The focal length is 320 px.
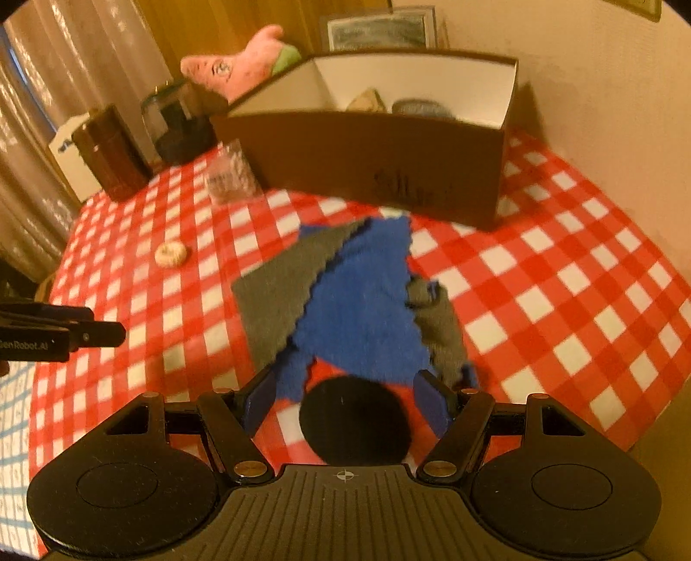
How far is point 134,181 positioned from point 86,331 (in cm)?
49.6

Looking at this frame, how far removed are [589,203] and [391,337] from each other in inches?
11.73

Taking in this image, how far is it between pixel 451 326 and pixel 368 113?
7.50 inches

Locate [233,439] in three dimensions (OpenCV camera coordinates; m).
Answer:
(-0.026, 0.033, 0.067)

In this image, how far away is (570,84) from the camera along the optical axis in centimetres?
25.6

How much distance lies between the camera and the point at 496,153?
21.6 cm

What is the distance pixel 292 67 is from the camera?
1.347 feet

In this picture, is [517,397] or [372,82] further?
[372,82]

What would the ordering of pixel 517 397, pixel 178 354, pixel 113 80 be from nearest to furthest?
pixel 517 397 < pixel 178 354 < pixel 113 80

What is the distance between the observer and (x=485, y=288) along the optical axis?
0.260m

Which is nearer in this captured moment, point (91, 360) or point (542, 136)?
point (91, 360)

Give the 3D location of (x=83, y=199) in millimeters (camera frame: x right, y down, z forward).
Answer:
(-1262, -484, 1118)

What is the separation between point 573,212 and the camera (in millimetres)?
283

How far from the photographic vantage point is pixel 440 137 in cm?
23.1

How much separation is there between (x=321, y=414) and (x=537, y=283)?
0.212 meters

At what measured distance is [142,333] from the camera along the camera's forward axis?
0.317 m

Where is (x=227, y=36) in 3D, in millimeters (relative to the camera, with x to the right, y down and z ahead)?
(-235, -528, 454)

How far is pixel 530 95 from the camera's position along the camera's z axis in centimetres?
33.5

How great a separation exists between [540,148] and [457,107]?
140 mm

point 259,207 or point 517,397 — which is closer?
point 517,397

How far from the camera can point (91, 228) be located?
0.498 meters

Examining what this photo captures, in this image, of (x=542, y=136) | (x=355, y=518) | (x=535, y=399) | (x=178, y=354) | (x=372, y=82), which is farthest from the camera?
(x=372, y=82)

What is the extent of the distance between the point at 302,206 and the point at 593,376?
346 millimetres
